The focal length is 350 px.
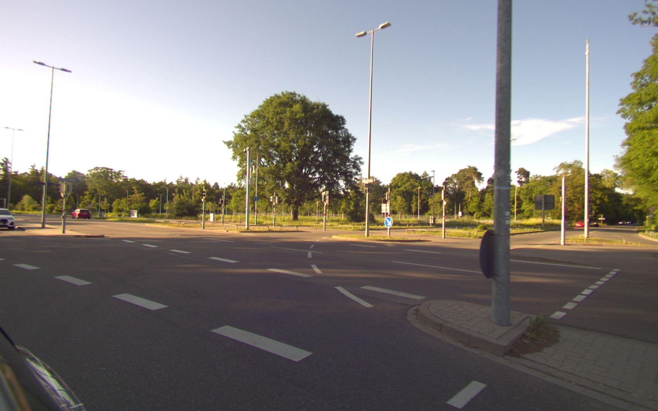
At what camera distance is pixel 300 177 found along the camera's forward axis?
159 feet

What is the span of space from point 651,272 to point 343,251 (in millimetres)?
8647

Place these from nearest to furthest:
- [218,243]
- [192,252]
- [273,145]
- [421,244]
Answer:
[192,252], [218,243], [421,244], [273,145]

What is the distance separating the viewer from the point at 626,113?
3977 centimetres

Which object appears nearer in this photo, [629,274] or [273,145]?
[629,274]

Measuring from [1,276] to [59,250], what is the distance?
588 cm

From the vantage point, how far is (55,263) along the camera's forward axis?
963cm

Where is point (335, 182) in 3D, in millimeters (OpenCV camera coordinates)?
(1071, -3742, 56520)

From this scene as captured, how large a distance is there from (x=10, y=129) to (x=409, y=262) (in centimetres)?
5988

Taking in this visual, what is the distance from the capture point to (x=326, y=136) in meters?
49.5

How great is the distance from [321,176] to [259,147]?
11.1 meters

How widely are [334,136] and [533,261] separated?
40271 mm

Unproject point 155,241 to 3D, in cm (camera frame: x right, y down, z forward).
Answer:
(-830, 166, 1644)

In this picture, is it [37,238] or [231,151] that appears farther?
[231,151]

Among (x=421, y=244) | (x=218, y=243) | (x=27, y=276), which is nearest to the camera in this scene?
(x=27, y=276)

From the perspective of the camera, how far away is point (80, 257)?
35.4ft

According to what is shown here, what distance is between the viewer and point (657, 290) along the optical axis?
6.73 metres

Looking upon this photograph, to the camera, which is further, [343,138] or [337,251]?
[343,138]

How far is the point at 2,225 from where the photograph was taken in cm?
2445

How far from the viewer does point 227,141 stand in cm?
5464

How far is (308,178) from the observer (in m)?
54.1

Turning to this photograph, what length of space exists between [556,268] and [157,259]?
448 inches

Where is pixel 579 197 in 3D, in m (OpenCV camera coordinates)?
(56.05, -1.82, 78.65)
